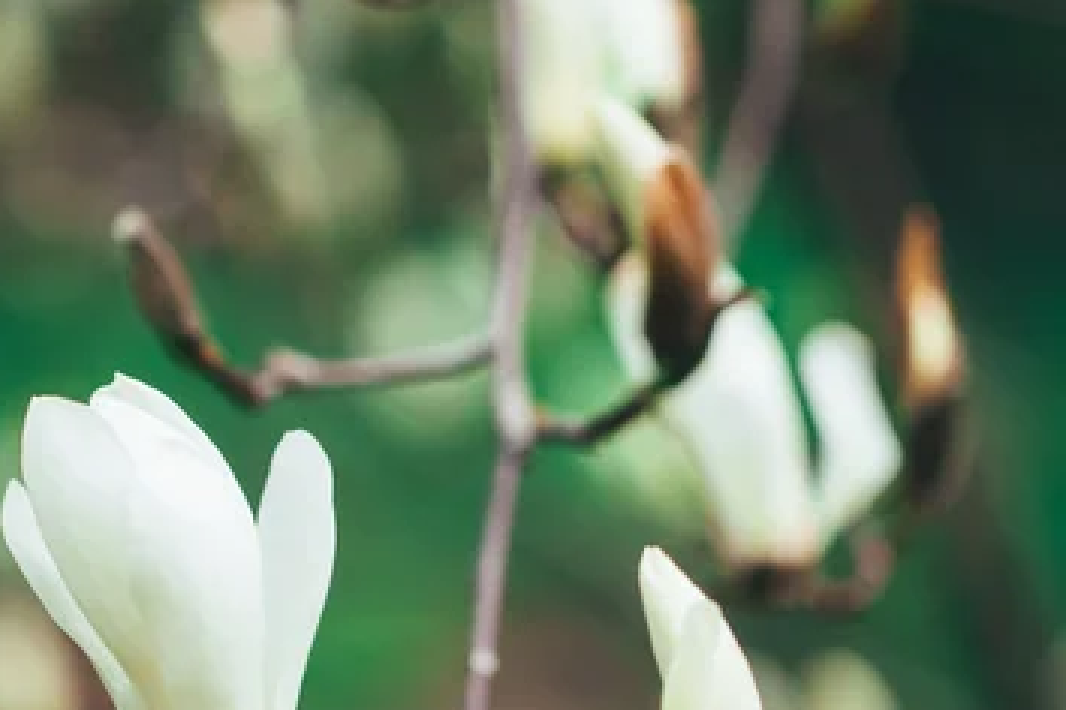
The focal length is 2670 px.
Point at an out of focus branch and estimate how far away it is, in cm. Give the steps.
Position in the image: (275, 365)
Edge pixels: (130, 284), (477, 368)
Size in the image = √((477 − 130)² + (368 − 284)²) = 357 px
Actual size ≈ 7.6 cm
Distance = focal length × actual size / size in the image = 2670 × 7.6 / 357 = 56.8 cm
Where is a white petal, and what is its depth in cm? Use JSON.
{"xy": [293, 579], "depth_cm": 46.2}
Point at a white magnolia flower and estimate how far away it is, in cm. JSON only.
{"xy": [179, 594], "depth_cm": 43.8}
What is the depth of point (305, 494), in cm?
45.6
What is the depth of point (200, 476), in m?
0.436
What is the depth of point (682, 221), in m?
0.551
